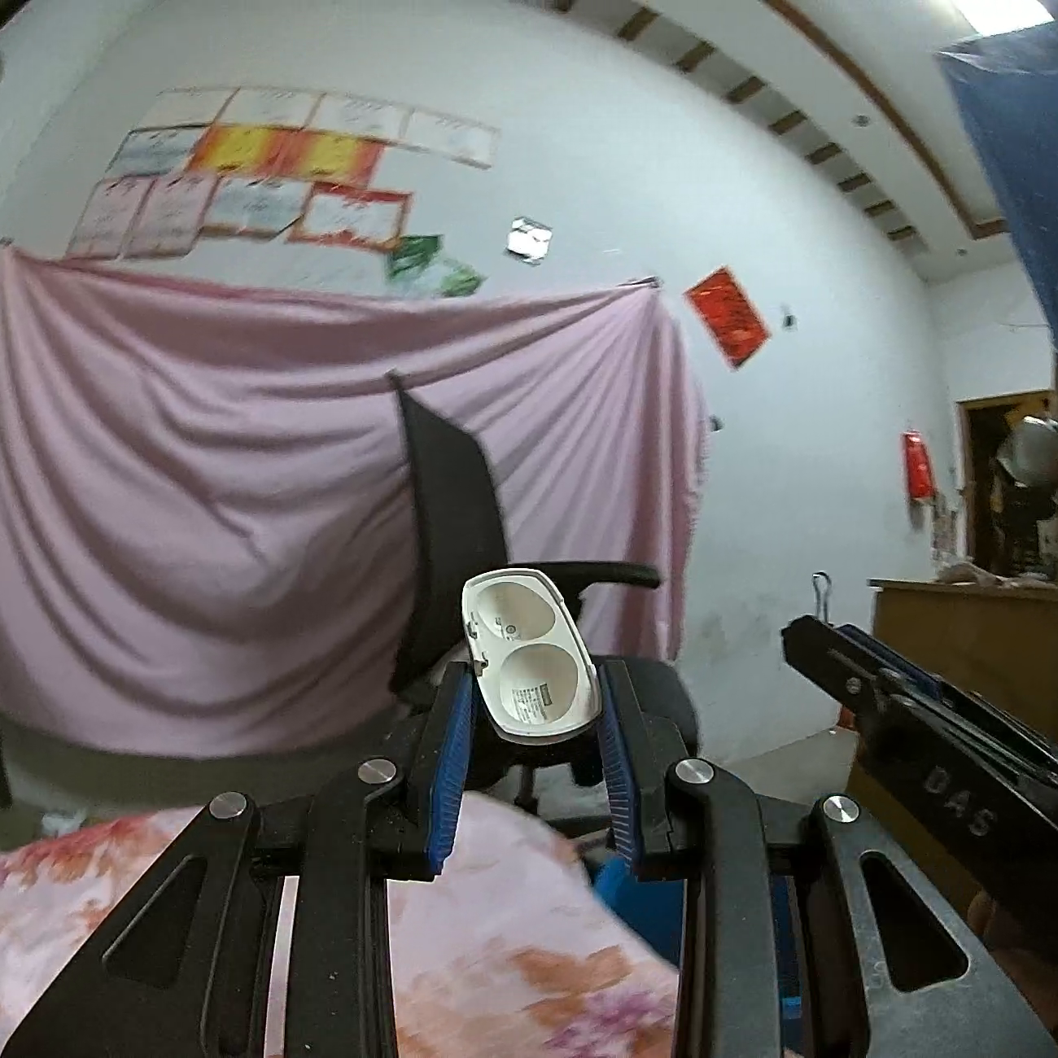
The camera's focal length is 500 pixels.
[request] I'd like to know the width of the white plastic case at (532,656). A rough figure will do.
[reply] 0.03 m
[request] Which one is less deep in the scene, the white plastic case at (532,656) or the floral bedsheet at (487,961)?
[reply] Pretty sure it's the white plastic case.
